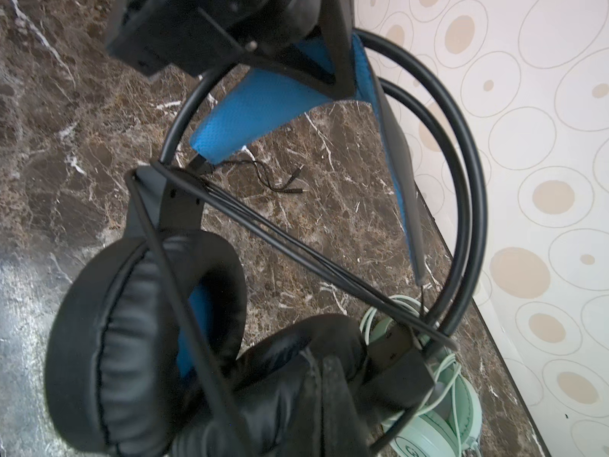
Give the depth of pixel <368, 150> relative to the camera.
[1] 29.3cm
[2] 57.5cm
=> 2
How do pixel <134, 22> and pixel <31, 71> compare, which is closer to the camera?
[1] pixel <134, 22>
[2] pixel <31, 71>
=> 1
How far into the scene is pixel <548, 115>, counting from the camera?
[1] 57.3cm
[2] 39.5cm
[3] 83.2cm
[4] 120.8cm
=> 2
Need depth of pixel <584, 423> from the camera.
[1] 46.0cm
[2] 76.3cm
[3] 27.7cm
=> 1
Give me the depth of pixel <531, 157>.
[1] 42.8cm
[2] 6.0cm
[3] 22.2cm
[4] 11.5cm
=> 1
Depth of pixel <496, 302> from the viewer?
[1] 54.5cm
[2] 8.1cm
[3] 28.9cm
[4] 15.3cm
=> 1
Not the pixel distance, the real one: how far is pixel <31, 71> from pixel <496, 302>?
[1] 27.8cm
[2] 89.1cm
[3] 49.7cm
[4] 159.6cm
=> 2
